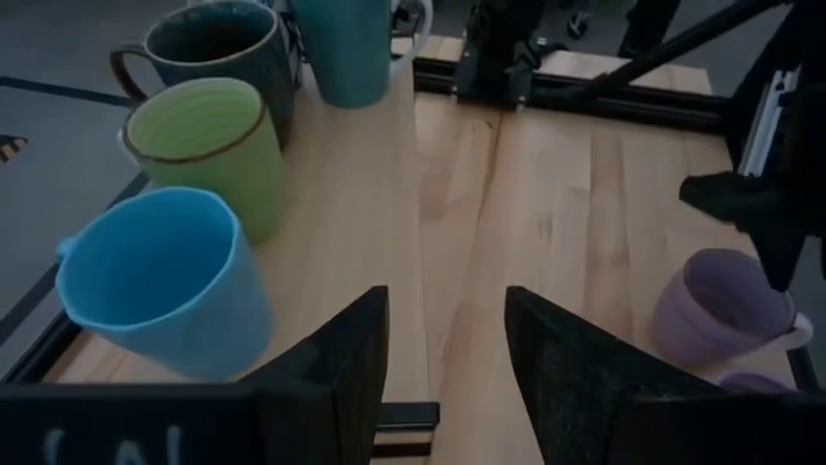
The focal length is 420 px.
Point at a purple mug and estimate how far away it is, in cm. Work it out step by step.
Position in the image: (720, 327)
Opposite edges: (717, 250), (736, 355)
Apparent span = sqrt((736 - 717)^2 + (355 - 250)^2) = 107 px
Real span ≈ 9.4 cm
Distance from the camera = focal length * real span / apparent span = 420 * 9.4 / 107 = 36.9 cm
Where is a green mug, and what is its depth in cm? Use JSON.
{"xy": [196, 134], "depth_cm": 28.0}
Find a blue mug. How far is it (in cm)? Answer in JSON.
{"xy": [159, 282], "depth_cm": 26.0}
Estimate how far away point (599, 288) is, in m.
0.467
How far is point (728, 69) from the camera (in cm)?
68.2
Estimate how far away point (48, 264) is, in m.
1.448
